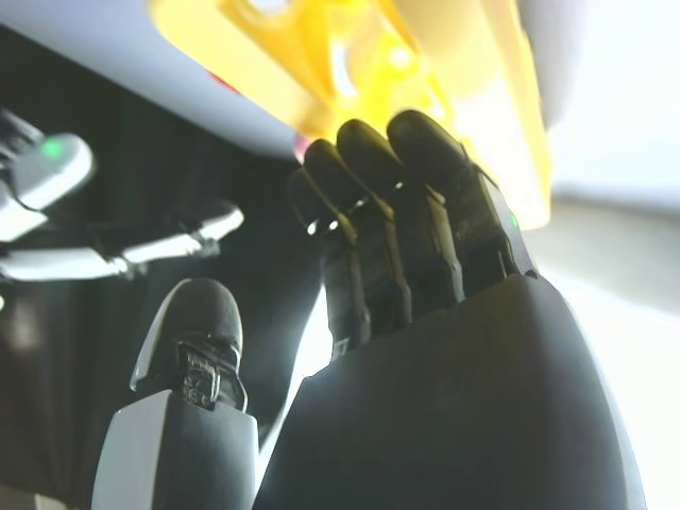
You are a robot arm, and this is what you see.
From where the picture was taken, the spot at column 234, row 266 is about 580 millimetres away.
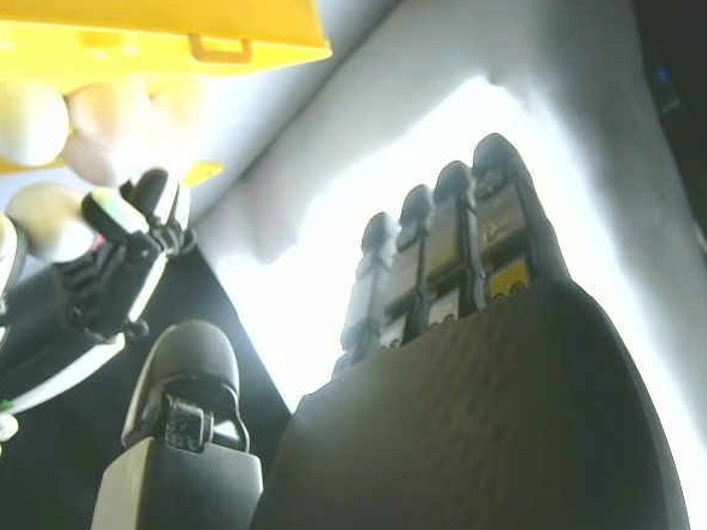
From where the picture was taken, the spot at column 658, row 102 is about 267 millimetres away.
